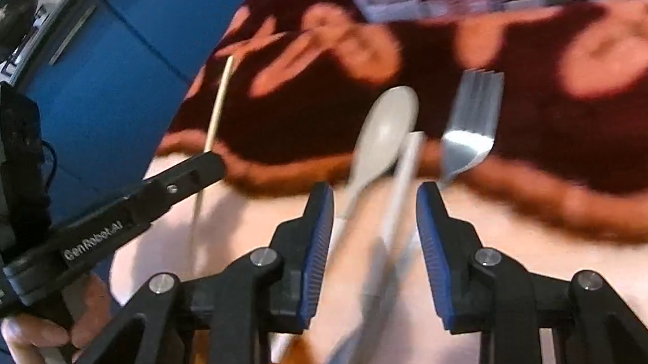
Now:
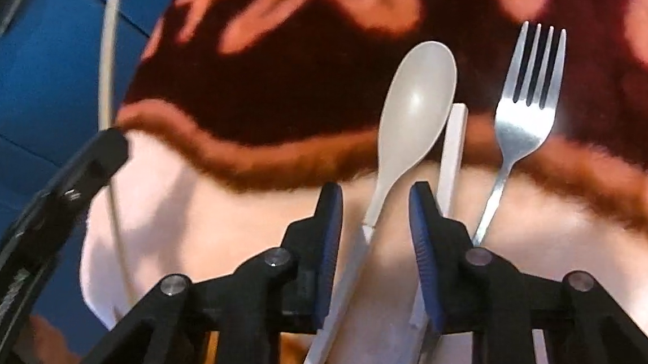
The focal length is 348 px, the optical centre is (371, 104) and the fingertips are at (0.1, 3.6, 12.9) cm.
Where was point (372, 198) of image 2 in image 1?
[345, 204]
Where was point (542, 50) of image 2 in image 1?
[482, 90]
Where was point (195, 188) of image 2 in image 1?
[220, 195]
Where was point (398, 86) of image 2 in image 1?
[370, 120]
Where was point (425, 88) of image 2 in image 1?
[391, 121]
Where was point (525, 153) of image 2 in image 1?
[461, 169]
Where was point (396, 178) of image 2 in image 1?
[361, 189]
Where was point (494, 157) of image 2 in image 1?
[437, 172]
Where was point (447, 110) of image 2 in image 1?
[406, 137]
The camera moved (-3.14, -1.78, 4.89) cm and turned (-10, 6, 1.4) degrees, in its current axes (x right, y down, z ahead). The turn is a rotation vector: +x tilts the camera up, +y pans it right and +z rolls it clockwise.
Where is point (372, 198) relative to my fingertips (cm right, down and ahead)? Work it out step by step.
Match in image 1: (345, 204)
Lens distortion: small
Corrected for the turn = (345, 204) rotated by (10, -6, -1.4) degrees = (311, 143)
Disparity in x = 311 - 372 = -61 px
Pixels from centre = 311 - 371 = -60 px
Depth = (focal length * move right - pixels from centre * move ahead) / disparity = (348 * (-3.14) - (-60) * 4.89) / (-61) = (-1092.72 - (-293.4)) / (-61) = -799.32 / (-61) = 13.1 cm
Right of the camera = (x - centre x) * depth / focal length = (372 - 371) * 13.1 / 348 = 0.0 cm
Down from the camera = (y - centre y) * depth / focal length = (198 - 104) * 13.1 / 348 = 3.5 cm
From the fingertips = (right, down, depth) - fingertips = (0.0, 3.5, 13.1) - (0.1, 3.6, 12.9) = (-0.1, -0.1, 0.2) cm
Would the fingertips close on that exact spot? yes
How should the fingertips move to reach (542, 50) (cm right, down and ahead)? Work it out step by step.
Match in image 1: (482, 90)
Lens distortion: too large to triangulate
Estimated depth ~ 12.9 cm
Right of the camera ~ 7.0 cm
Down from the camera ~ -2.2 cm
From the fingertips = (right, down, depth) - fingertips = (7.0, -2.2, 12.9) - (0.1, 3.6, 12.9) = (6.9, -5.8, 0.0) cm
Would the fingertips close on that exact spot? no
